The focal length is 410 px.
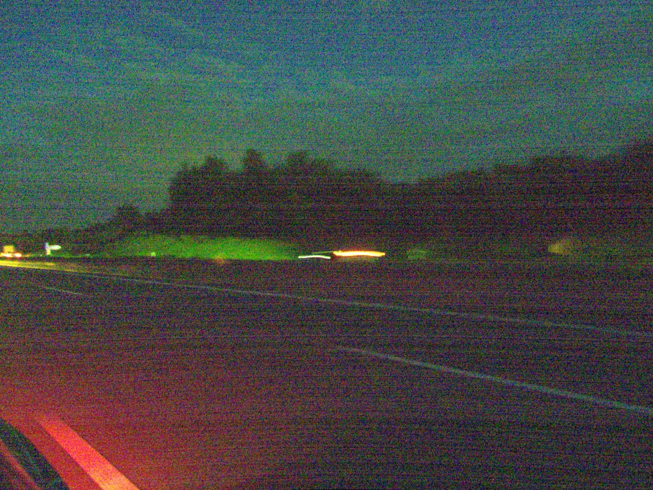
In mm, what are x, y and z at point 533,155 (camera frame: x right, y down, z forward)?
(34739, -14533, 66802)

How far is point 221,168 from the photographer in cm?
6115

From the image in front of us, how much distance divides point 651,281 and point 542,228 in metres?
26.9

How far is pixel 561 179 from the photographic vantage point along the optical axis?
31973 millimetres

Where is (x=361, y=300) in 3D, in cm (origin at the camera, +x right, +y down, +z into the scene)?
(94, 145, 1092)

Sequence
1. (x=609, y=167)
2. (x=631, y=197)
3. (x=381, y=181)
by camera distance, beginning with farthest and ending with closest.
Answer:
1. (x=381, y=181)
2. (x=609, y=167)
3. (x=631, y=197)

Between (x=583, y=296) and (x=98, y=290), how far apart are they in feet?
52.6

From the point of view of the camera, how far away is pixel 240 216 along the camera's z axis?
185ft

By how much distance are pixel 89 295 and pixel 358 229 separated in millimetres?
34930

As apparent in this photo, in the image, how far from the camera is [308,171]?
4955cm

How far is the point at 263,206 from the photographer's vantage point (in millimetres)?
51494

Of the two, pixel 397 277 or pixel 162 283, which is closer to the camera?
pixel 397 277

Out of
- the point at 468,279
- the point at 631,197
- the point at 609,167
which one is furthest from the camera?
the point at 609,167

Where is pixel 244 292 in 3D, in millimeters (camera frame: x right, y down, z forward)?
(-2731, 1544, 13739)

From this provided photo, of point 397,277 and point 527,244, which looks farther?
point 527,244

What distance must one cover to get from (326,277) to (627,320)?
8023mm

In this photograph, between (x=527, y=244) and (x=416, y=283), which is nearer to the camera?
(x=416, y=283)

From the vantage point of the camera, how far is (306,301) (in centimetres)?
1111

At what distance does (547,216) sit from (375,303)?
2689 cm

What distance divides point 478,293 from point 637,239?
2383 centimetres

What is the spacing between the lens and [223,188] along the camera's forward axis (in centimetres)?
6040

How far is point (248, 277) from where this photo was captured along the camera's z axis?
15982 mm

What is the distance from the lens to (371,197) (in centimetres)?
4459
